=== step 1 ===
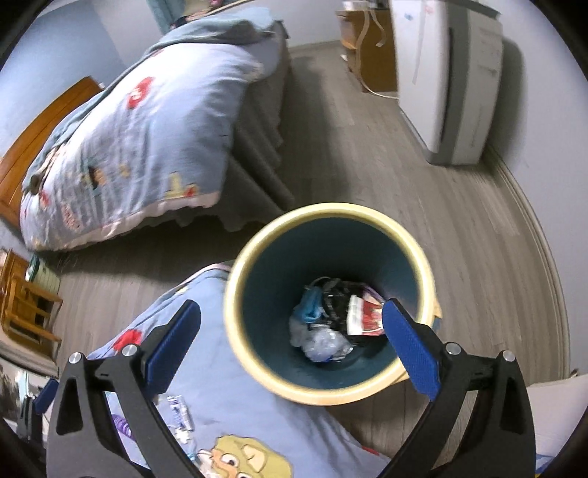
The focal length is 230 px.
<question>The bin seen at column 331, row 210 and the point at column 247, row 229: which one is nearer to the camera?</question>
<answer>the bin seen at column 331, row 210</answer>
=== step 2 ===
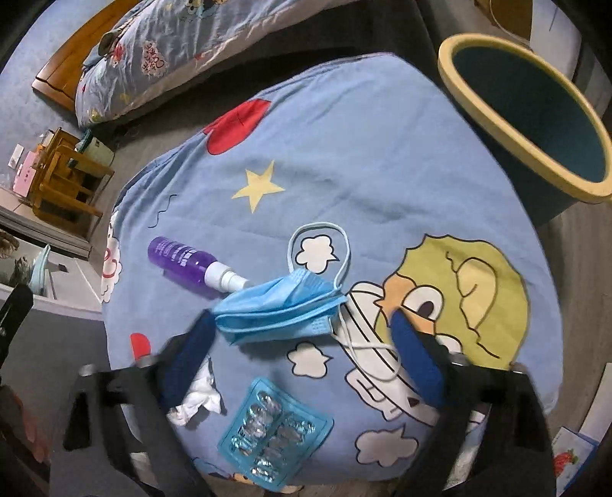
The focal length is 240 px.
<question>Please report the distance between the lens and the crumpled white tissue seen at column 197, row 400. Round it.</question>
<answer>0.16 metres</answer>
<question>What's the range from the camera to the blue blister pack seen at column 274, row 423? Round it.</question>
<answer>0.14 metres</answer>
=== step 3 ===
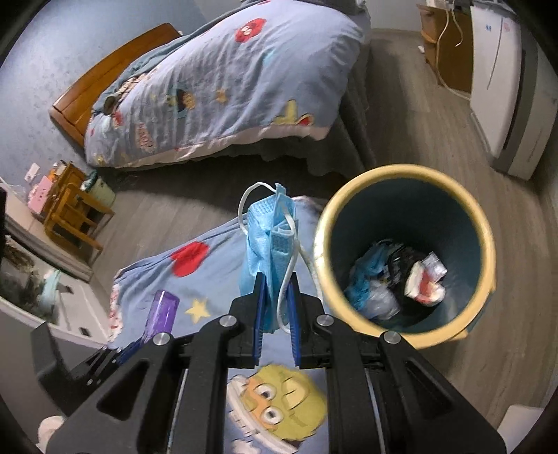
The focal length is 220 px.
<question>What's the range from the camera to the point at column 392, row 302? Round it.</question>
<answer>0.35 metres</answer>
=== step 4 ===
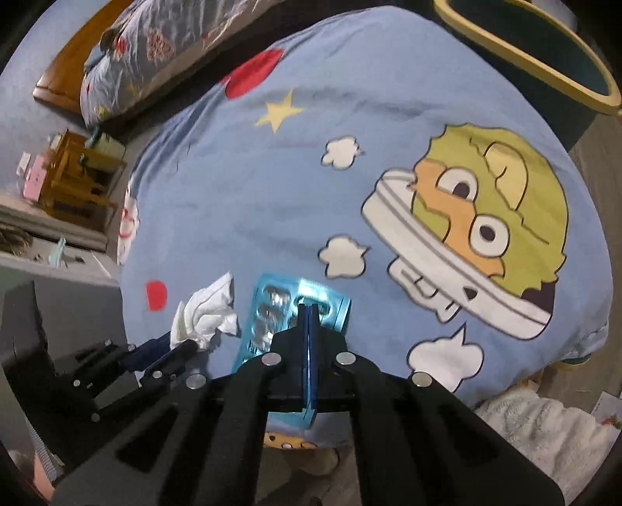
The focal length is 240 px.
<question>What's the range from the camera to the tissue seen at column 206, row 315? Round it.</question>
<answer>0.18 metres</answer>
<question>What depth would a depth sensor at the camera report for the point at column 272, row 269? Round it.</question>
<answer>0.17 metres</answer>
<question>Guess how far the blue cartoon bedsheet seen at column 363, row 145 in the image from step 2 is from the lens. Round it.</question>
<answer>0.18 metres</answer>
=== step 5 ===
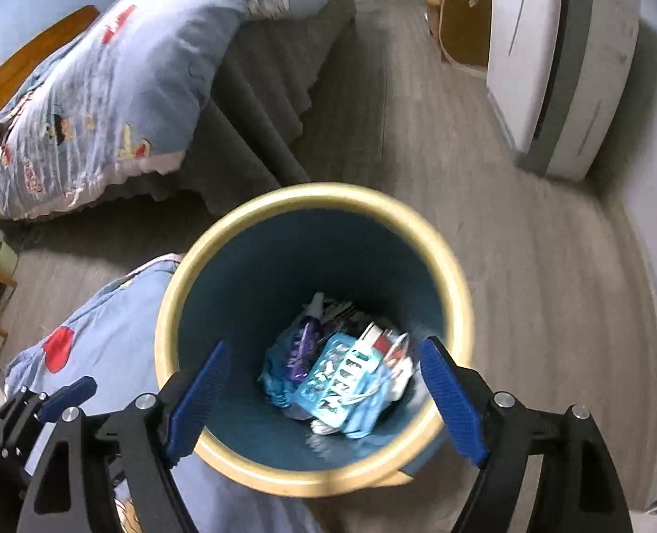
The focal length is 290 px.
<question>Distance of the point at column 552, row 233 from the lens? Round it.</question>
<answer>0.48 metres</answer>
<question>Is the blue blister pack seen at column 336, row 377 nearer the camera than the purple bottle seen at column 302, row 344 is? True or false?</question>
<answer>true</answer>
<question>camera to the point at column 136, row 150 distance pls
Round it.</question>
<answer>0.22 metres</answer>
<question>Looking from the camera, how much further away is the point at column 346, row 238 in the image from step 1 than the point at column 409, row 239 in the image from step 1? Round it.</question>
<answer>0.09 metres</answer>
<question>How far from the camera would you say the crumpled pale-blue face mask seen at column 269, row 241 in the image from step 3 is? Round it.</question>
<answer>0.12 metres</answer>
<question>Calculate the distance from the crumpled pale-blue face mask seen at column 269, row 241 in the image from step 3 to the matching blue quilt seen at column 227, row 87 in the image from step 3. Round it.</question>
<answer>0.43 metres</answer>
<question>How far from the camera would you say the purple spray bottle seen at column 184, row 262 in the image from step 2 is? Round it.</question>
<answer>0.18 metres</answer>
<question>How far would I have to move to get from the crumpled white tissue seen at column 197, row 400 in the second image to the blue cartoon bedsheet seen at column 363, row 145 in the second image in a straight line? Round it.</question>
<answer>0.27 metres</answer>
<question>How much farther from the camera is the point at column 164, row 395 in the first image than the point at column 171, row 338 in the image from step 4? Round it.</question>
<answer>0.08 metres</answer>
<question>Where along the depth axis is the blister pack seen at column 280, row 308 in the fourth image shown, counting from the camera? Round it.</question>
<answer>0.15 metres</answer>
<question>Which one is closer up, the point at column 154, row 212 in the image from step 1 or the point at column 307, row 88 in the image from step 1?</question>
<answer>the point at column 154, row 212 in the image from step 1</answer>
